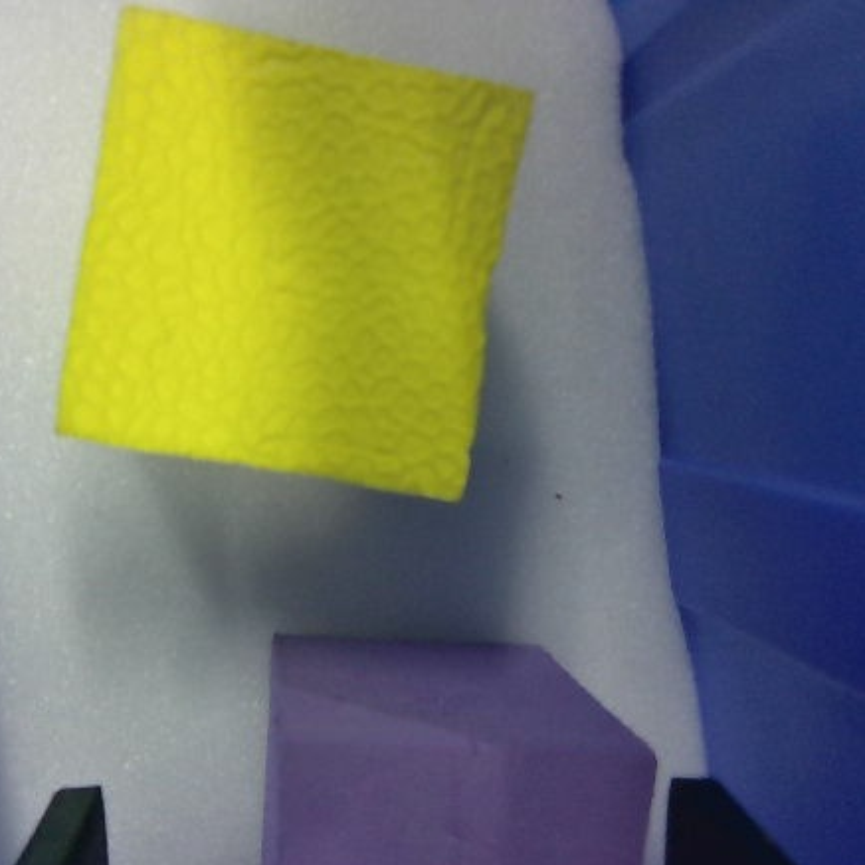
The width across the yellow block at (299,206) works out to 2.2 in.
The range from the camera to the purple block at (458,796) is 5.4 in.
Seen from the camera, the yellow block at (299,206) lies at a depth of 5.1 in.
